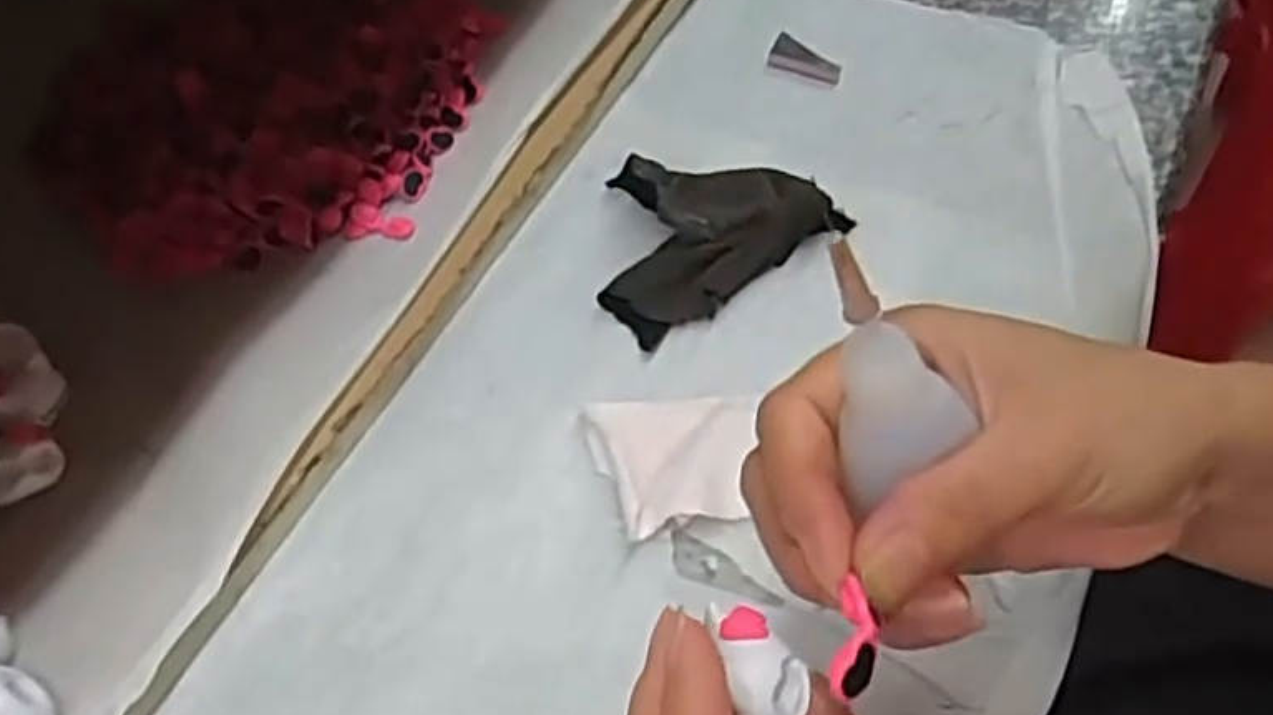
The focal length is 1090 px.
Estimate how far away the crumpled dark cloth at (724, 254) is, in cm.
40.4
